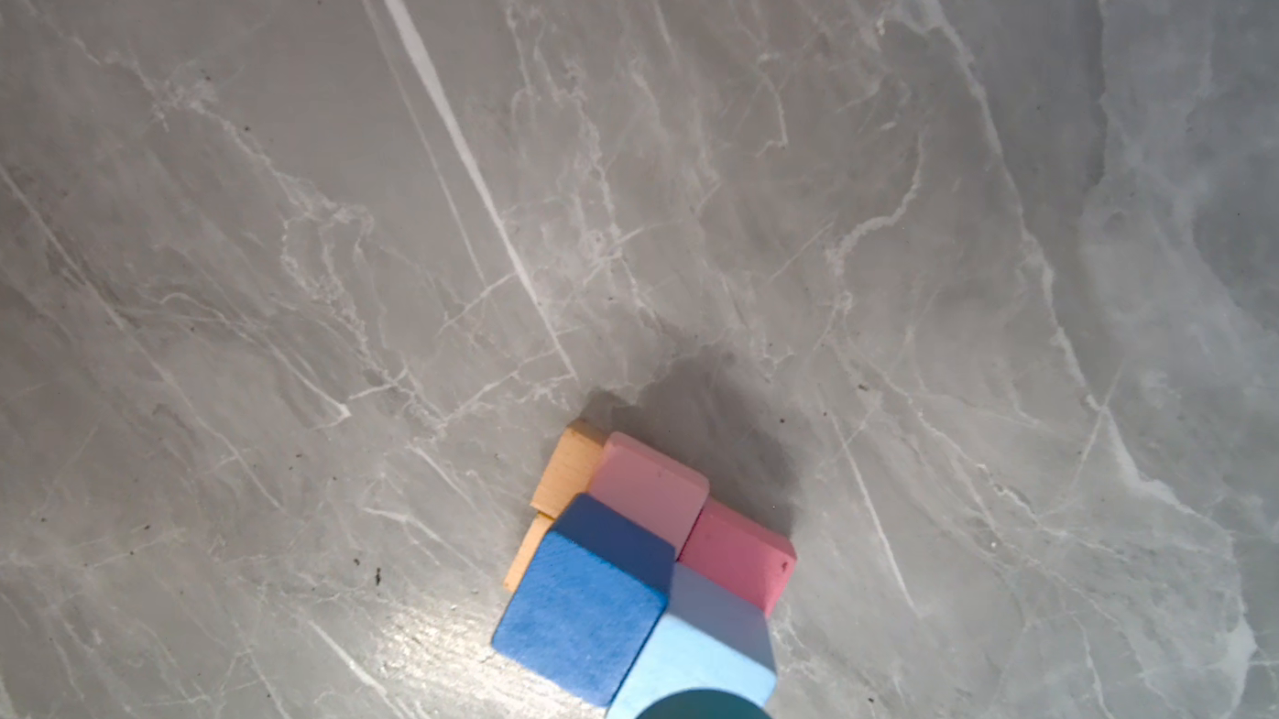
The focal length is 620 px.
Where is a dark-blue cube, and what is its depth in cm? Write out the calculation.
Pixel: (591, 598)
Opposite edges: (528, 565), (649, 633)
Span in pixels = √((649 − 528)² + (633 − 565)²) = 139 px
Actual span ≈ 2.9 cm
Distance from the camera = focal length × actual span ÷ span in pixels = 620 × 2.9 ÷ 139 = 12.9 cm
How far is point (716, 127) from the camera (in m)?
0.172
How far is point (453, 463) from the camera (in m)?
0.189
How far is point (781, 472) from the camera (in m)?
0.190
